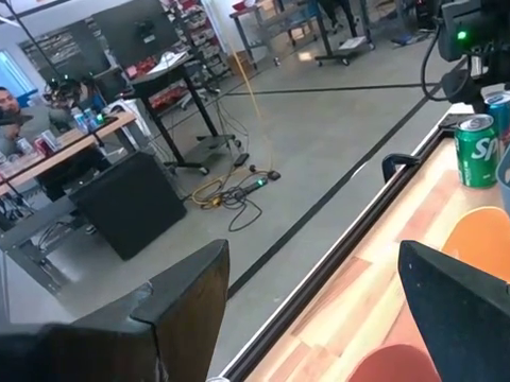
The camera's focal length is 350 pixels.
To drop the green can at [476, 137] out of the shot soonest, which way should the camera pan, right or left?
left
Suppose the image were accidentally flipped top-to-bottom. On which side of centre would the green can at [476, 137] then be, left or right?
right
